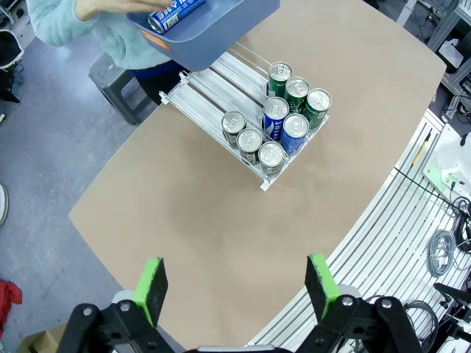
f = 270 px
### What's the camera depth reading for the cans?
About 52.3 centimetres

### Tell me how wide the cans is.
About 4.1 centimetres

